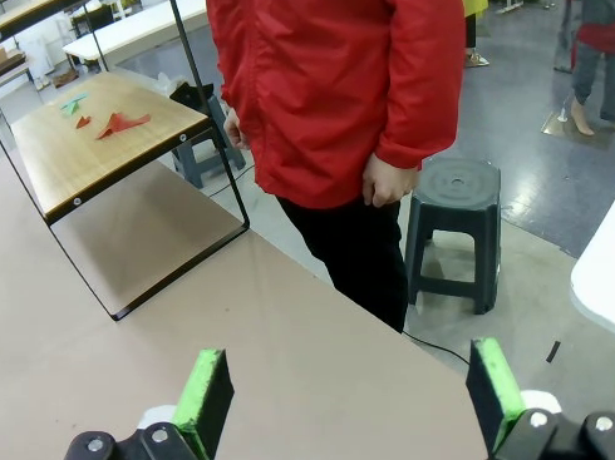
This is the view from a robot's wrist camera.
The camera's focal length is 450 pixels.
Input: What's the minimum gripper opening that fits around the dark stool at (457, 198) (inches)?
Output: It measures about 10.8 in.
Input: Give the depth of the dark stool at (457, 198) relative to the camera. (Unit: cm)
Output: Roughly 126.6 cm from the viewpoint.
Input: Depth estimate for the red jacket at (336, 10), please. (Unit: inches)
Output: It's 20.1 in away.
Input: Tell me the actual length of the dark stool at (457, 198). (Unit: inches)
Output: around 17.0 in
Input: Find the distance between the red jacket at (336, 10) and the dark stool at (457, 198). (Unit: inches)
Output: Approximately 33.7 in.
